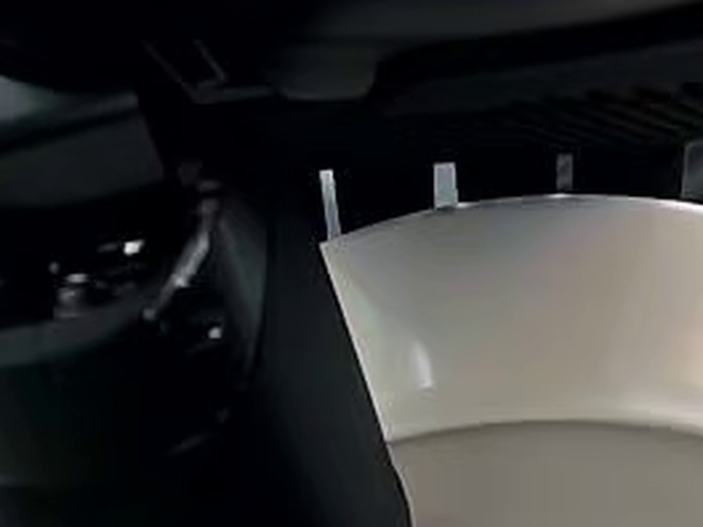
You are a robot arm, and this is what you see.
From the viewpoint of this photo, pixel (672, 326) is 95 millimetres away.
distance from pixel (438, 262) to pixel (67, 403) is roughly 55 millimetres
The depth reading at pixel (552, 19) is 57 millimetres.
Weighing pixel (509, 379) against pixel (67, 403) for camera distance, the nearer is pixel (67, 403).
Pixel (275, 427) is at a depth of 62 millimetres.
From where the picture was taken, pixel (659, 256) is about 97 millimetres away.
